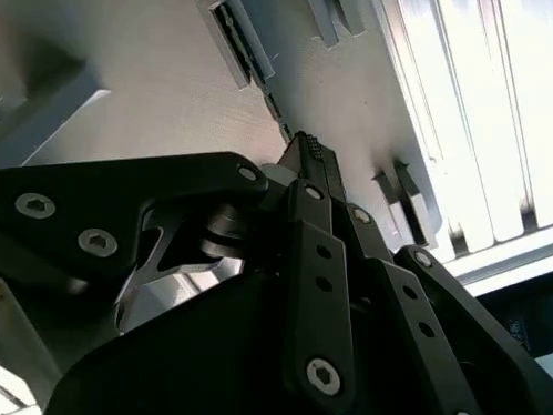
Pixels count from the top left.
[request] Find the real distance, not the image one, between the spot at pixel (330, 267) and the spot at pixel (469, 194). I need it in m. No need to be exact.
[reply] 0.17
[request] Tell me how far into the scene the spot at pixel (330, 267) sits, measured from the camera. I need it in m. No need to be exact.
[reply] 0.09
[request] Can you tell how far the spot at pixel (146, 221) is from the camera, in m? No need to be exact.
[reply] 0.09
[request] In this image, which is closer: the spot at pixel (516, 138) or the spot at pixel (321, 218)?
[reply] spot at pixel (321, 218)
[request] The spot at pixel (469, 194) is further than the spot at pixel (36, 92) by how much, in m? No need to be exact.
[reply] 0.05
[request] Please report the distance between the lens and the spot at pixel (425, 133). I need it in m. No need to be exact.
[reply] 0.21
